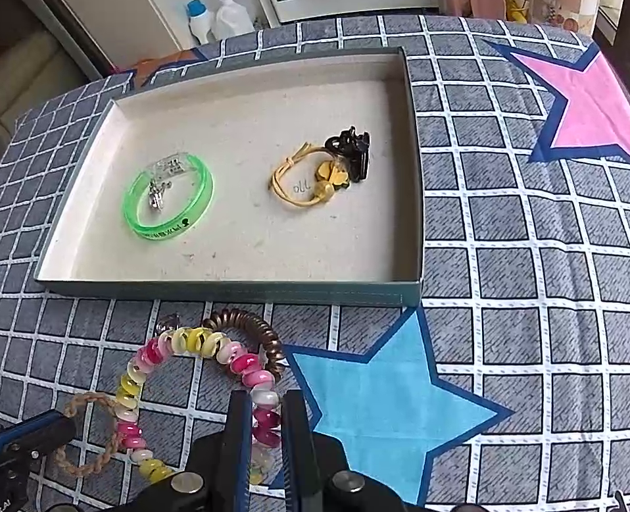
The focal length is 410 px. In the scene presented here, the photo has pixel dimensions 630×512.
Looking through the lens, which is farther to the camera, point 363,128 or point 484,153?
point 363,128

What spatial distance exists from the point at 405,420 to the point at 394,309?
0.219ft

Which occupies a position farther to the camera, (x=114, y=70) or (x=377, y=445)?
(x=114, y=70)

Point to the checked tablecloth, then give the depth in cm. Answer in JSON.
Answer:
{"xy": [569, 260], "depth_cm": 22.9}

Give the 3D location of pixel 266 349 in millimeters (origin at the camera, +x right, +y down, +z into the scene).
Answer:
(-28, 54, 226)

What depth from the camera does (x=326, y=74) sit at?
334mm

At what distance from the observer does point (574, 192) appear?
248mm

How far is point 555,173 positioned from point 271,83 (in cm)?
25.1

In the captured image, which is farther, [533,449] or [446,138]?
[446,138]

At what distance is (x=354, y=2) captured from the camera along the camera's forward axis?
48.70 inches

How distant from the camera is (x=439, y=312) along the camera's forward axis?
23.3cm

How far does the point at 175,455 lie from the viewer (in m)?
0.22

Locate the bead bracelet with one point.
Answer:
(201, 385)

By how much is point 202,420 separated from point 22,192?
37.9 centimetres

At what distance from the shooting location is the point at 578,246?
23.0 centimetres

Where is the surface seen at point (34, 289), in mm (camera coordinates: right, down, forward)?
(-264, 25, 316)

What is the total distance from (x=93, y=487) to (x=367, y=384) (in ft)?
0.68

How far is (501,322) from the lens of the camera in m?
0.22

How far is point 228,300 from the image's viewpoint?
26.0 cm
